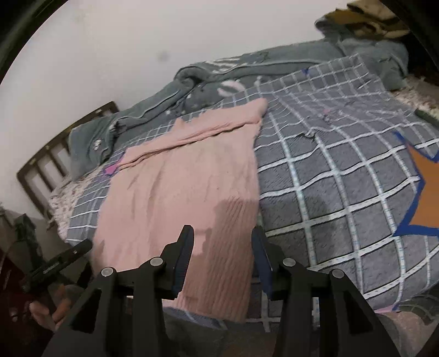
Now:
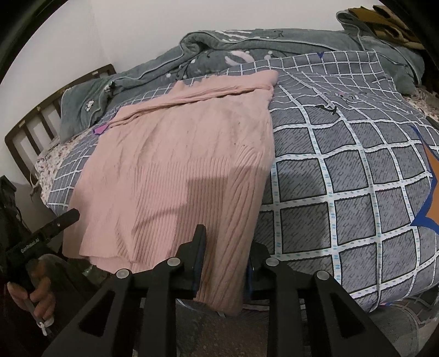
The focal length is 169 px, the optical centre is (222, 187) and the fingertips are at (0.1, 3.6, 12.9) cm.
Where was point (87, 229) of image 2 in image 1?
[110, 263]
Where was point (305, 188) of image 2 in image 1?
[284, 218]
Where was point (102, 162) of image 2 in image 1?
[117, 204]
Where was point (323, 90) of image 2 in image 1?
[307, 112]
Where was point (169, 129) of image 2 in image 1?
[172, 172]
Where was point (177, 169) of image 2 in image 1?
[180, 211]
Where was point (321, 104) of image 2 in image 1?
[302, 133]
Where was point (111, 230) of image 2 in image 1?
[132, 262]
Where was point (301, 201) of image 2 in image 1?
[280, 230]
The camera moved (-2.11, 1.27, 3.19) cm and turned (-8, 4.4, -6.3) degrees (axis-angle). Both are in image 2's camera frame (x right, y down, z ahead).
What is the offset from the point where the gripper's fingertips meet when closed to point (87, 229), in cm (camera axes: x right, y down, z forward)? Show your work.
In image 1: (110, 263)
Lens distortion: too large to triangulate
Depth by eye ≈ 16.5 cm
Right of the camera ≈ -17.8 cm
Down from the camera ≈ 5.6 cm
Offset = (right, down, depth) − fingertips = (-17.8, 5.6, 16.5) − (0.1, 3.6, 12.9) = (-17.9, 2.0, 3.6) cm
Between the fingers? no
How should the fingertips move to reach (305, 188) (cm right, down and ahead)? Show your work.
In image 1: (284, 218)
Lens distortion: small
Without the rotation = (284, 218) rotated by (8, -4.4, 6.3) degrees = (266, 199)
Parallax in x = 266 − 305 = -39 px
Pixels from centre = 266 − 222 = 44 px
Depth = (focal length × move right − pixels from centre × move ahead) ÷ parallax = (169 × (-2.11) − 44 × 3.19) ÷ (-39) = (-356.59 − 140.36) ÷ (-39) = -496.95 ÷ (-39) = 12.7 cm
Right of the camera ≈ 6.8 cm
Down from the camera ≈ 0.1 cm
Offset = (right, down, depth) − fingertips = (6.8, 0.1, 12.7) − (0.1, 3.6, 12.9) = (6.7, -3.5, -0.2) cm
Between the fingers? no
